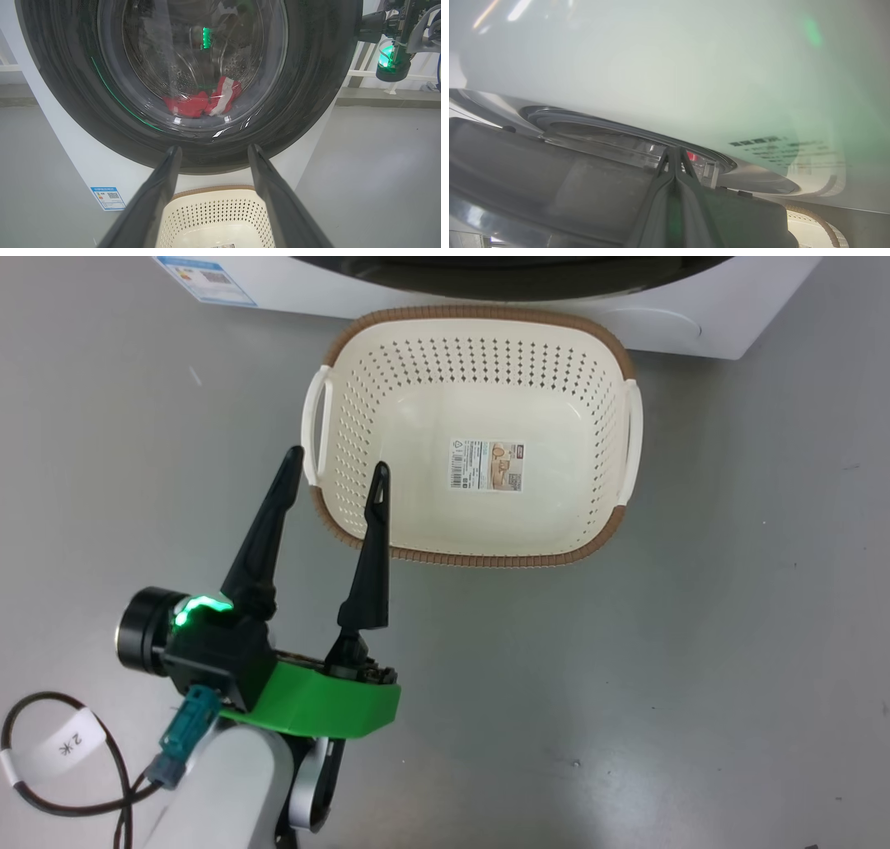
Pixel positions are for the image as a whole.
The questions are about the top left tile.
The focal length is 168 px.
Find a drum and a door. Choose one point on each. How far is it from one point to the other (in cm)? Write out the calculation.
Drum: pixel (179, 76), depth: about 37.6 cm
Door: pixel (309, 86), depth: about 28.8 cm
Gap across the image: about 25.2 cm
Depth gap = 37.6 - 28.8 = 8.8 cm
Straight-line distance = sqrt(gap across the image^2 + depth gap^2) = sqrt(25.2^2 + 8.8^2) = 26.7 cm
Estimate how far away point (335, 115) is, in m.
1.14
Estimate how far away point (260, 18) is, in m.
0.28
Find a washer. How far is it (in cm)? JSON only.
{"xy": [86, 162], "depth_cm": 38.0}
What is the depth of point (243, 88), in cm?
38.0
